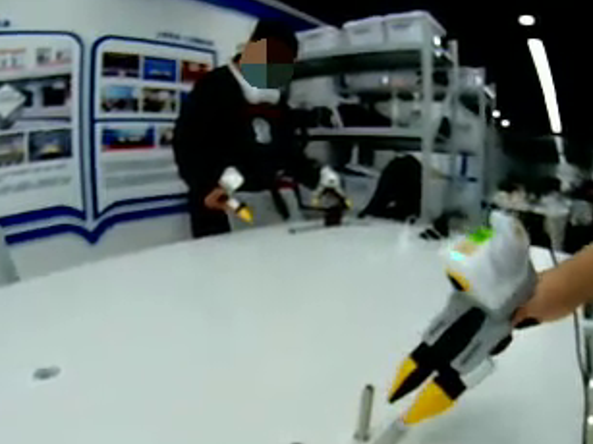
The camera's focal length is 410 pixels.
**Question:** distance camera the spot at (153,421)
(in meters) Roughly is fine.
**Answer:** 0.4

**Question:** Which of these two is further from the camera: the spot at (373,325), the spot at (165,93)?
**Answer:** spot at (165,93)

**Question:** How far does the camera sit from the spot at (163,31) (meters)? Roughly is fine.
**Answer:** 2.5

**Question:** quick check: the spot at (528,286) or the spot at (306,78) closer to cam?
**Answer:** spot at (528,286)

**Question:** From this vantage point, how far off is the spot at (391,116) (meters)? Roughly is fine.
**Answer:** 2.4

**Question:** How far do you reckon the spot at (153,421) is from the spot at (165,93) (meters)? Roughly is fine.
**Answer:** 2.5

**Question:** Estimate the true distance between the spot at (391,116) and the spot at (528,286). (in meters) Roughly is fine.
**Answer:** 2.3

